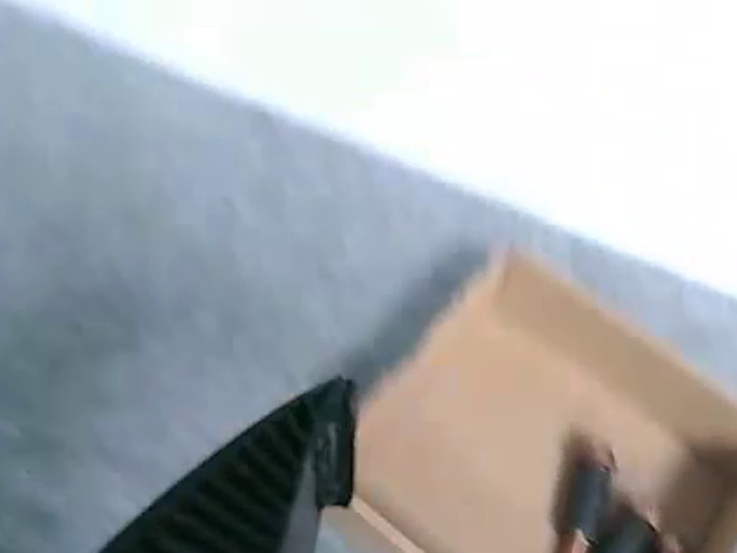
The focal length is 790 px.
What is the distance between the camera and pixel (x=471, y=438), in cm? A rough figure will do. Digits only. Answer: 39
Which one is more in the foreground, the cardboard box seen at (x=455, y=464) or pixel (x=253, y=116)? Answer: cardboard box seen at (x=455, y=464)
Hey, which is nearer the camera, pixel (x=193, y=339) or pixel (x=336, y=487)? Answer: pixel (x=336, y=487)
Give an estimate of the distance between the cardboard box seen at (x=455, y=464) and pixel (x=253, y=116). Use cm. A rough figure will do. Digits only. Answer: 25
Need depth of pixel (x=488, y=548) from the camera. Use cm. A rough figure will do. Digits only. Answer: 36
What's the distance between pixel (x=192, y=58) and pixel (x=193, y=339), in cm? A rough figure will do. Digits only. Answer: 20
